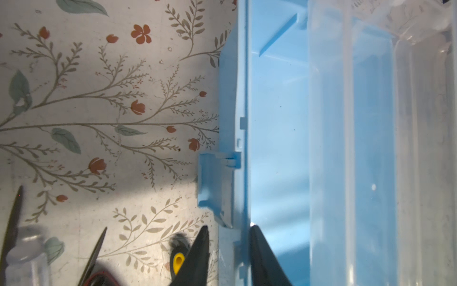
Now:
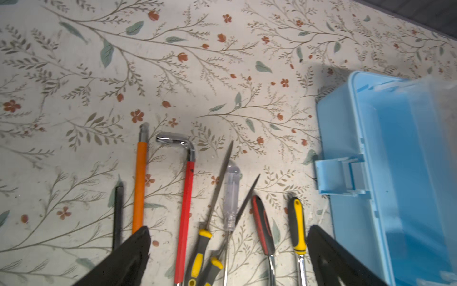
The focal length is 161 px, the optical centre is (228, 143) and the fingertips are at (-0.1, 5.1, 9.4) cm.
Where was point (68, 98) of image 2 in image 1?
out of view
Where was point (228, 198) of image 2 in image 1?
out of view
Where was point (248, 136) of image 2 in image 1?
[64, 166]
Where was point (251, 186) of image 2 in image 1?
[90, 255]
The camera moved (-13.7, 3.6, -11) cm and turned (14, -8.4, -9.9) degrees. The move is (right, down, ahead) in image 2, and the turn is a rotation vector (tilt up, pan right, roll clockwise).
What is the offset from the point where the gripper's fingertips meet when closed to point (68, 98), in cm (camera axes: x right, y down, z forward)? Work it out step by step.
Same point in image 1: out of view, so can't triangulate
Estimated depth ~ 19.5 cm
Right of the camera ~ -19.5 cm
Down from the camera ~ -5.1 cm
From the fingertips = (right, down, depth) - fingertips = (-19.5, -5.1, 19.5) - (-0.1, 5.1, 9.4) = (-19.4, -10.2, 10.1) cm
Between the fingers? no
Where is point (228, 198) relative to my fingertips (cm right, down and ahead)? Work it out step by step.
Same point in image 1: out of view, so can't triangulate
Estimated depth ~ 20.8 cm
Right of the camera ~ 0.0 cm
Down from the camera ~ 6.6 cm
From the fingertips = (right, down, depth) - fingertips = (0.0, 6.6, 20.8) - (-0.1, 5.1, 9.4) = (0.1, 1.5, 11.4) cm
Between the fingers? no
